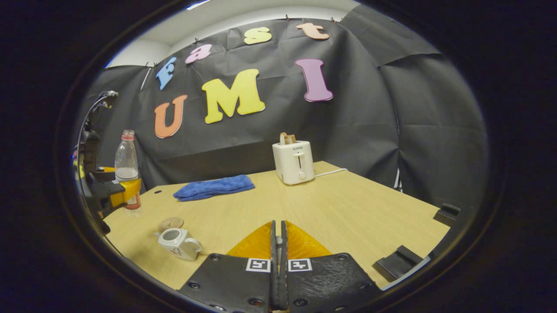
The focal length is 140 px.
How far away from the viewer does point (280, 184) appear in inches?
22.47

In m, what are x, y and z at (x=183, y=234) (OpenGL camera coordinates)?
(-0.155, -0.124, -0.178)

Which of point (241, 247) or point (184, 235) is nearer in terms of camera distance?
point (241, 247)

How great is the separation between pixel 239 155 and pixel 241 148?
1.95 inches

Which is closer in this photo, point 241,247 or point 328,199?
point 241,247

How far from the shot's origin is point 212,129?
29.17 inches

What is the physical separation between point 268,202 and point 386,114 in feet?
2.65

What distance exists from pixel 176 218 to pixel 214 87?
80.7cm

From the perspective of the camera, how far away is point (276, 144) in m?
0.65

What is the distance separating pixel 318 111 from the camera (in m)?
0.67

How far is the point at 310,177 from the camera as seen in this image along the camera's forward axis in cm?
53.5

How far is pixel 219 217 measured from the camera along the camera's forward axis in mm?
357

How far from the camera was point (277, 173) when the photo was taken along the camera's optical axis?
675 mm

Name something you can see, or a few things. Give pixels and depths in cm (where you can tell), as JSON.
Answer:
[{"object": "coaster", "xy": [171, 223], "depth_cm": 30.7}, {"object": "wooden table", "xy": [348, 208], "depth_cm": 30.1}, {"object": "folded blue cloth", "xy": [213, 188], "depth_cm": 55.2}, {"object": "white toaster", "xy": [293, 161], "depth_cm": 50.8}, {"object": "teapot", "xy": [178, 243], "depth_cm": 15.4}, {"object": "bottle", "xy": [126, 167]}]

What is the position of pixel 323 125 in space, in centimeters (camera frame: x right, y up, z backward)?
(25.4, 26.9, -70.0)

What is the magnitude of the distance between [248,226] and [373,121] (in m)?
0.79

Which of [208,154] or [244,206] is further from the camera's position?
[208,154]

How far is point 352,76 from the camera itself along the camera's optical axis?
1.776 feet
